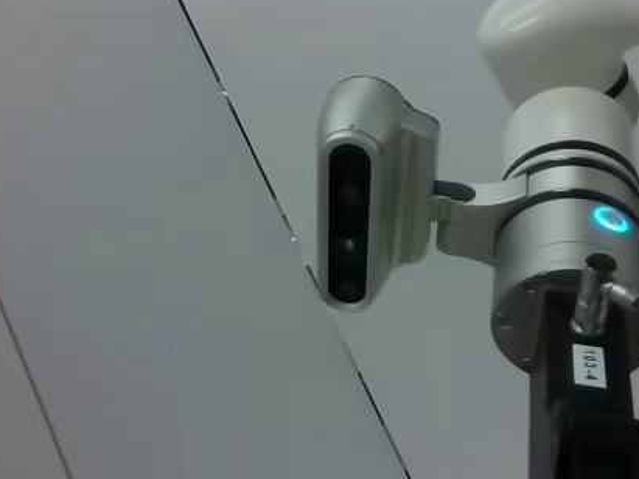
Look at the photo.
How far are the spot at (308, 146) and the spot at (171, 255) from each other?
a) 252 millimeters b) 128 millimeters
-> a) 252 millimeters
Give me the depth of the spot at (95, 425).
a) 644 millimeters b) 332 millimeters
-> a) 644 millimeters
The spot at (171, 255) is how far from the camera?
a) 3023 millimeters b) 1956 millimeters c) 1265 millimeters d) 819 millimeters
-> d) 819 millimeters
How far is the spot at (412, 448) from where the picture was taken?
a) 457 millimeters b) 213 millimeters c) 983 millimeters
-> c) 983 millimeters
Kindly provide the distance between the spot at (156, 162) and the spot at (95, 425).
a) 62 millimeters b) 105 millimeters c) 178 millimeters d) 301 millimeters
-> d) 301 millimeters
